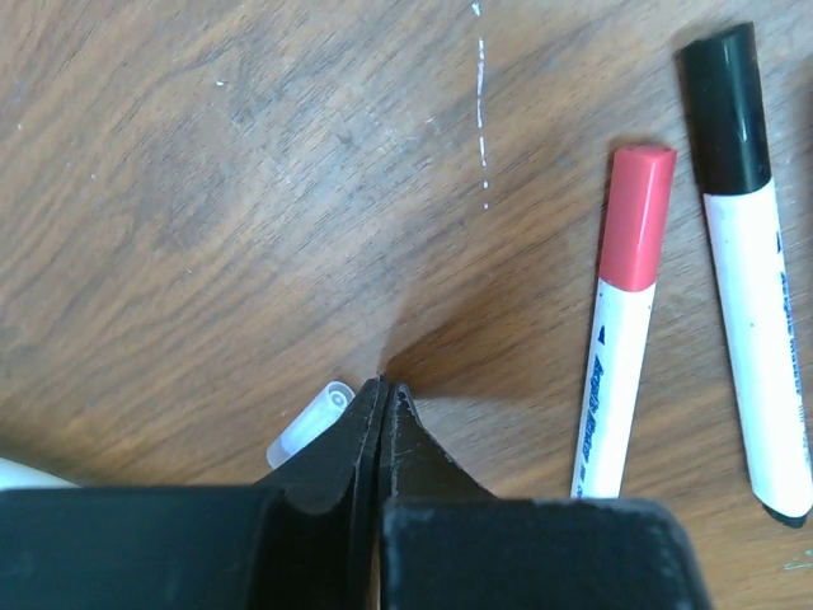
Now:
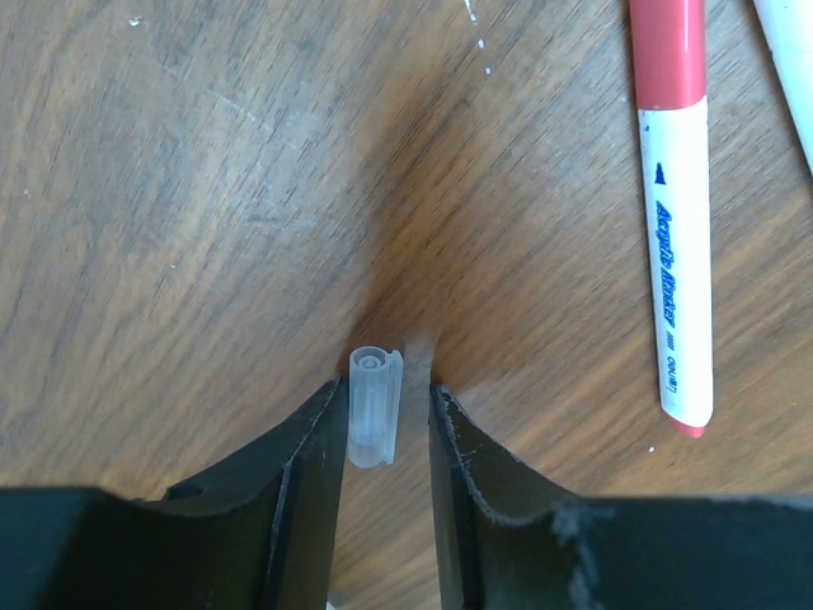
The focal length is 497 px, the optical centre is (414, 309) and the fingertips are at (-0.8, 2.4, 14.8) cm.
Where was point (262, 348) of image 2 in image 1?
[241, 361]
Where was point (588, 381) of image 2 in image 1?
[510, 482]
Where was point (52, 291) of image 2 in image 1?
[86, 257]
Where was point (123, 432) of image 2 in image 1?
[104, 389]
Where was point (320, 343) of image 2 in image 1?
[290, 373]
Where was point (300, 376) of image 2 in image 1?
[266, 394]
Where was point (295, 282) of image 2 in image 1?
[284, 317]
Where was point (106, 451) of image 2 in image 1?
[83, 400]
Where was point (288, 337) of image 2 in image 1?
[266, 359]
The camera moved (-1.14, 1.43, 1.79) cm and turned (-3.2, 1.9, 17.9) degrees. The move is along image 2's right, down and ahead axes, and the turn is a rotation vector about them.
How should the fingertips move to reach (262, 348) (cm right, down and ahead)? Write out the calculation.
Same point in image 1: (241, 361)
Lens distortion: small
With the camera's turn undone = (241, 361) rotated by (3.2, -1.9, -17.9) degrees = (244, 387)
Parallax in y = 387 - 348 = 39 px
Pixels from centre = 387 - 309 = 78 px
Depth = (focal length · move down - pixels from centre · move ahead) / parallax = (497 · 1.43 - 78 · 1.79) / 39 = (710.71 - 139.62) / 39 = 571.09 / 39 = 14.6 cm
Right of the camera = (x - centre x) · depth / focal length = (262 - 414) · 14.6 / 497 = -4.5 cm
Down from the camera = (y - centre y) · depth / focal length = (348 - 309) · 14.6 / 497 = 1.1 cm
From the fingertips = (right, down, depth) - fingertips = (-4.5, 1.1, 14.6) - (-0.8, 2.4, 14.8) = (-3.7, -1.3, -0.2) cm
If I closed now, would that point be between the fingertips? maybe
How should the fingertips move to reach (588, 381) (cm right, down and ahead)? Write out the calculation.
Same point in image 1: (510, 482)
Lens distortion: small
With the camera's turn undone = (510, 482) rotated by (3.2, -1.9, -17.9) degrees = (535, 417)
Parallax in x = 535 - 588 = -53 px
Pixels from centre = 535 - 414 = 121 px
Depth = (focal length · move right - pixels from centre · move ahead) / parallax = (497 · (-1.14) - 121 · 1.79) / (-53) = (-566.58 - 216.59) / (-53) = -783.17 / (-53) = 14.8 cm
Right of the camera = (x - centre x) · depth / focal length = (588 - 414) · 14.8 / 497 = 5.2 cm
Down from the camera = (y - centre y) · depth / focal length = (381 - 309) · 14.8 / 497 = 2.1 cm
From the fingertips = (right, down, depth) - fingertips = (5.2, 2.1, 14.8) - (-0.8, 2.4, 14.8) = (6.0, -0.3, 0.0) cm
If I closed now, would that point be between the fingertips? no
